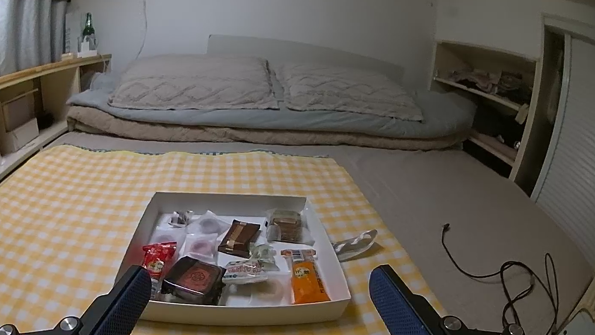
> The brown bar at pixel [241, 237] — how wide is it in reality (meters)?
0.049 meters.
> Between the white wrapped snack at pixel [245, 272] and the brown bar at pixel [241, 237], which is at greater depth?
The brown bar.
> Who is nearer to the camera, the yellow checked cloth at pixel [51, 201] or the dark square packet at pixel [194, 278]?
The dark square packet.
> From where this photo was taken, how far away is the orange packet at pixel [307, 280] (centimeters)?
35.9 centimeters.
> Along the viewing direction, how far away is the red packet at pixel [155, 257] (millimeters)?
375 millimeters.
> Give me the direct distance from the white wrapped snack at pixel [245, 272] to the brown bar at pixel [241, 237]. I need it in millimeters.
103 millimeters.
